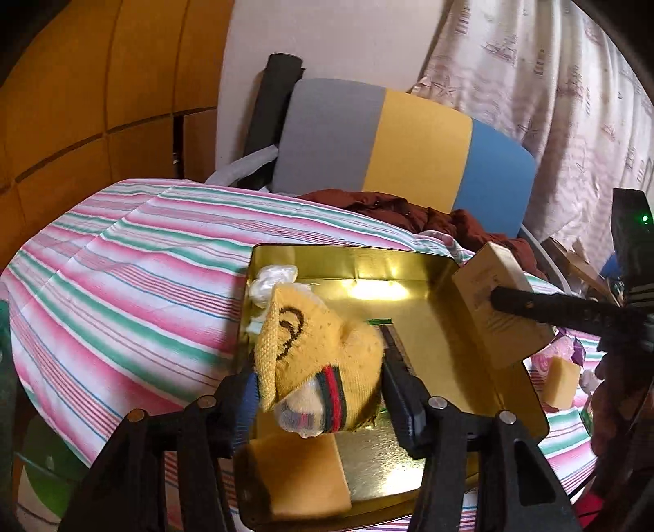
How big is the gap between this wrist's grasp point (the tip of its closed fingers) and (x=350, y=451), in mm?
111

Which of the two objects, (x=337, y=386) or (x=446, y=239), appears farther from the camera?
(x=446, y=239)

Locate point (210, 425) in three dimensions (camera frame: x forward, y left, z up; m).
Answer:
(0.063, 0.034, -0.043)

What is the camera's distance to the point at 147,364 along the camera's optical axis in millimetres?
192

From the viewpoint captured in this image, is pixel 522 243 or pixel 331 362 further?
pixel 522 243

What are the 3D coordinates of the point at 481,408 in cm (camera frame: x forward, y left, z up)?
(20.9, -17.4, -13.3)

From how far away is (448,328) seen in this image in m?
0.292

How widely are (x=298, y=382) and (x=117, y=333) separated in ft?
0.803

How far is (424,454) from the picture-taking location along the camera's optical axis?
0.060 meters

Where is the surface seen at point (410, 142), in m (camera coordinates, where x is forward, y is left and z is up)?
(0.807, -0.342, 0.548)

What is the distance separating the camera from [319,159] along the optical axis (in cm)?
91.0

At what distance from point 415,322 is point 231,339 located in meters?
0.214

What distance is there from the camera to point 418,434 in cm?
6.3

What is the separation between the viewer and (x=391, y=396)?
0.274 feet

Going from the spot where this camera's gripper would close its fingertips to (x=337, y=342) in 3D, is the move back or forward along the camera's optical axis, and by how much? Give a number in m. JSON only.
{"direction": "back", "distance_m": 0.028}

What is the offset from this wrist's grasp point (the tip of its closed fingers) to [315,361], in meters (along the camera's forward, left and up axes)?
(-0.036, 0.002, 0.005)

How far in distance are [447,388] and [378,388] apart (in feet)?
0.601

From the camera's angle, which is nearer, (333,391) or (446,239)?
(333,391)

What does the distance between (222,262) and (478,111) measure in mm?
1253

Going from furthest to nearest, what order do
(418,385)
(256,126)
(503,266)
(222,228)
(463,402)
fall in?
(256,126), (222,228), (463,402), (503,266), (418,385)

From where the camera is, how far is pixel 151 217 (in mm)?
387

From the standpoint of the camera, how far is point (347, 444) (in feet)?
0.579

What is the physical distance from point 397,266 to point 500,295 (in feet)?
0.605

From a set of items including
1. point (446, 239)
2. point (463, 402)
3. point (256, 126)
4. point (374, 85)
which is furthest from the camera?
point (256, 126)

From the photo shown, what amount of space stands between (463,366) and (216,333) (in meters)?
0.278

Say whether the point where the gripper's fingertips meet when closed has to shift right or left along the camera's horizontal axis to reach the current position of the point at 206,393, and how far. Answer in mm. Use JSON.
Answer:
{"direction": "left", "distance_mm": 100}

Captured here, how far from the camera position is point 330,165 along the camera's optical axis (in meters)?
0.911
